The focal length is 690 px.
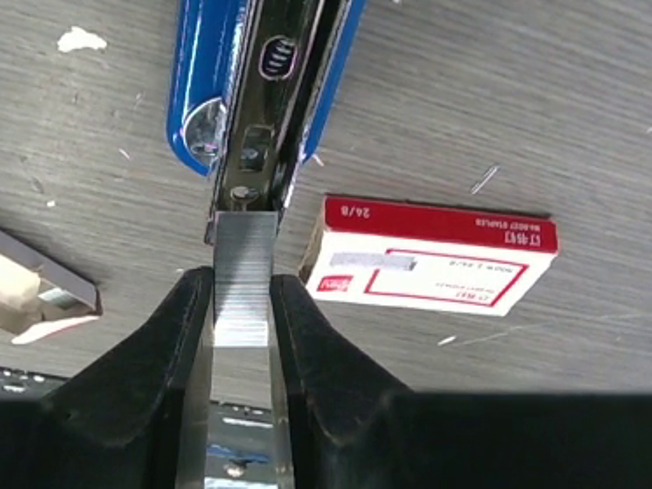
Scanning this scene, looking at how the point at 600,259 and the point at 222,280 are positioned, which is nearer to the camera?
the point at 222,280

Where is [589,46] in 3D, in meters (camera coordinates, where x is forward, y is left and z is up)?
(0.153, -0.057, 0.043)

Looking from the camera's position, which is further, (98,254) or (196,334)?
(98,254)

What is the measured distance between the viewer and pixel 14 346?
266 mm

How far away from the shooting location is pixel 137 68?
0.492 feet

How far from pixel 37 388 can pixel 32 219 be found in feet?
0.456

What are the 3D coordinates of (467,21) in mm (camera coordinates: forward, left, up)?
(145, -30, 47)

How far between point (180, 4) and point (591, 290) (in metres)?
0.176

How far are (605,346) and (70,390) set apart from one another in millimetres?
251

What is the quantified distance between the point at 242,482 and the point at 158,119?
1.040ft

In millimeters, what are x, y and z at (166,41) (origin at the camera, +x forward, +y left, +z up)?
(144, 34, 44)

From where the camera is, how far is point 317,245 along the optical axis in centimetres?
19.9

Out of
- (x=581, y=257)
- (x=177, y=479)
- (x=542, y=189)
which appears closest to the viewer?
(x=177, y=479)

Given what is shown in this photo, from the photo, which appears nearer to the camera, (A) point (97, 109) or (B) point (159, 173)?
(A) point (97, 109)

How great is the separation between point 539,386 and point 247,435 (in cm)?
14.6

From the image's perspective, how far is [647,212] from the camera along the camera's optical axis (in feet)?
0.685

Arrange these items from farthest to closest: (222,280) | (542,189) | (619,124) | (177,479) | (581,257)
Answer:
(581,257) > (542,189) > (619,124) > (222,280) > (177,479)

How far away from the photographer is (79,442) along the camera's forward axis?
42 mm

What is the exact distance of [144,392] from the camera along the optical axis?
0.264ft

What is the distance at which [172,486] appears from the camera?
0.067 meters

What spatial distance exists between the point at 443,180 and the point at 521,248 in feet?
0.105

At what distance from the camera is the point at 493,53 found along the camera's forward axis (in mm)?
153

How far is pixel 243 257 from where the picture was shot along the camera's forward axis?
0.138 meters
